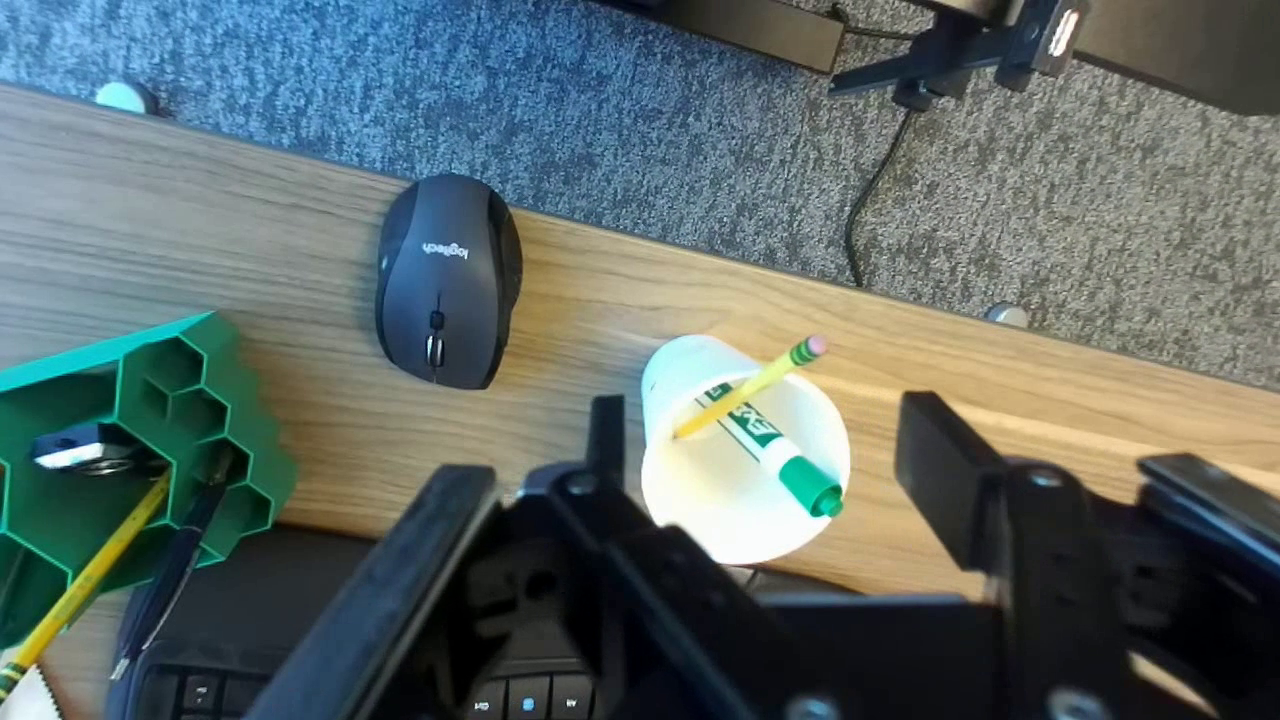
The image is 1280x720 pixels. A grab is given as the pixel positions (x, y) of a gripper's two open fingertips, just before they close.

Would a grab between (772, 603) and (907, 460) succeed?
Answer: No

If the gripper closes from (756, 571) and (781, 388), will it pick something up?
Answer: No

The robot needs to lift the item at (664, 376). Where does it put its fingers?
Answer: [[683, 526], [833, 384]]

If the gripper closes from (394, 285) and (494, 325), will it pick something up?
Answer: No

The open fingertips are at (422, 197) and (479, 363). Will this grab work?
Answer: No

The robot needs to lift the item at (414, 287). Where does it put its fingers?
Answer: [[361, 271], [539, 294]]

